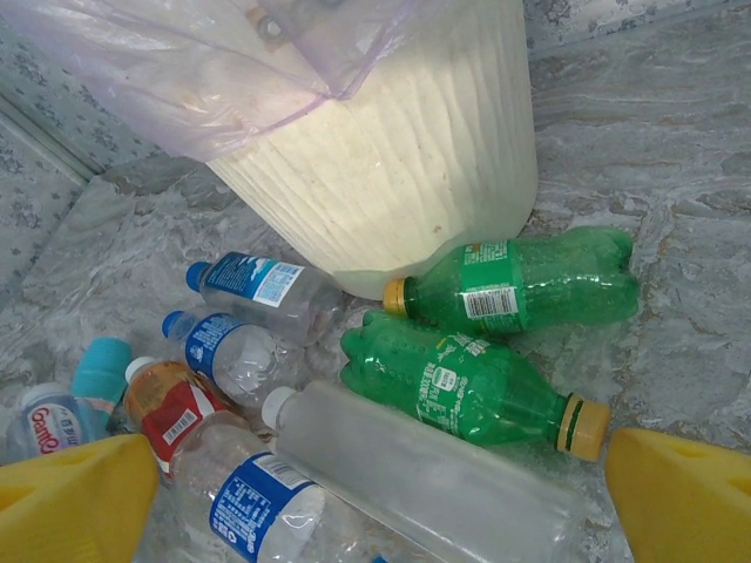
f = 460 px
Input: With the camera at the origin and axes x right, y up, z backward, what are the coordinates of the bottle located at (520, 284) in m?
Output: (0.085, -0.001, -0.272)
